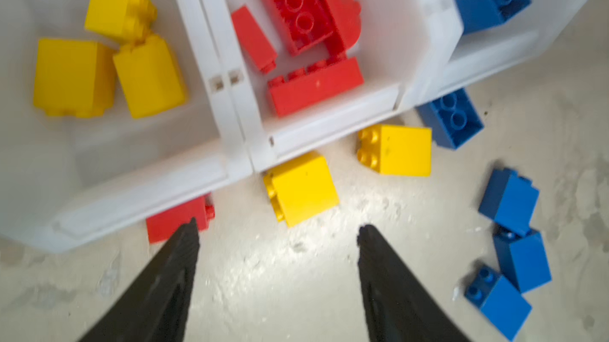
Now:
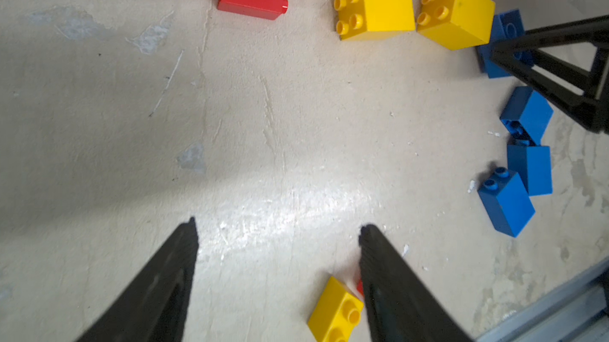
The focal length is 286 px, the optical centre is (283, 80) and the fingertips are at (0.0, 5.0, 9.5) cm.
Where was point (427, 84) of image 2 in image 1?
[385, 210]
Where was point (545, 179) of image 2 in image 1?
[540, 267]
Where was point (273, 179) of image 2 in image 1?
out of view
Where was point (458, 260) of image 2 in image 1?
out of view
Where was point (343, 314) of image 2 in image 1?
out of view
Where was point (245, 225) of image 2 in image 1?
out of view
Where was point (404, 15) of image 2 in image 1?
[327, 192]
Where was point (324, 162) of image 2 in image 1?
[287, 328]
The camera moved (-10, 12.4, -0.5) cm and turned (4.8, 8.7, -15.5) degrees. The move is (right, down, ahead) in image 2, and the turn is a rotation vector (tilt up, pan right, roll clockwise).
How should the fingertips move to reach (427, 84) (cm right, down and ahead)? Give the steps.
In image 1: (385, 210)
Lens distortion: small
With the camera's turn undone = (385, 210) rotated by (-4.8, -8.7, 15.5) degrees = (301, 252)
Disparity in y = 252 − 84 = 168 px
Pixels from centre = 252 − 80 = 172 px
Depth = (focal length × move down − pixels from centre × move ahead) ÷ disparity = (286 × 12.4 − 172 × (-0.5)) ÷ 168 = (3546.4 − (-86)) ÷ 168 = 3632.4 ÷ 168 = 21.6 cm
Right of the camera = (x − centre x) × depth ÷ focal length = (427 − 283) × 21.6 ÷ 286 = 10.9 cm
Down from the camera = (y − centre y) × depth ÷ focal length = (84 − 80) × 21.6 ÷ 286 = 0.3 cm
From the fingertips = (right, down, depth) − fingertips = (10.9, 0.3, 21.6) − (0.0, 5.0, 9.5) = (10.9, -4.7, 12.1) cm
Between the fingers? no
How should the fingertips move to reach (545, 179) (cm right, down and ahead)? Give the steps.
In image 1: (540, 267)
Lens distortion: small
With the camera's turn undone = (540, 267) rotated by (-4.8, -8.7, 15.5) degrees = (427, 336)
Disparity in y = 336 − 179 = 157 px
Pixels from centre = 336 − 80 = 256 px
Depth = (focal length × move down − pixels from centre × move ahead) ÷ disparity = (286 × 12.4 − 256 × (-0.5)) ÷ 157 = (3546.4 − (-128)) ÷ 157 = 3674.4 ÷ 157 = 23.4 cm
Right of the camera ≈ 21.6 cm
Down from the camera ≈ 7.6 cm
From the fingertips = (right, down, depth) − fingertips = (21.6, 7.6, 23.4) − (0.0, 5.0, 9.5) = (21.6, 2.6, 13.9) cm
Between the fingers? no
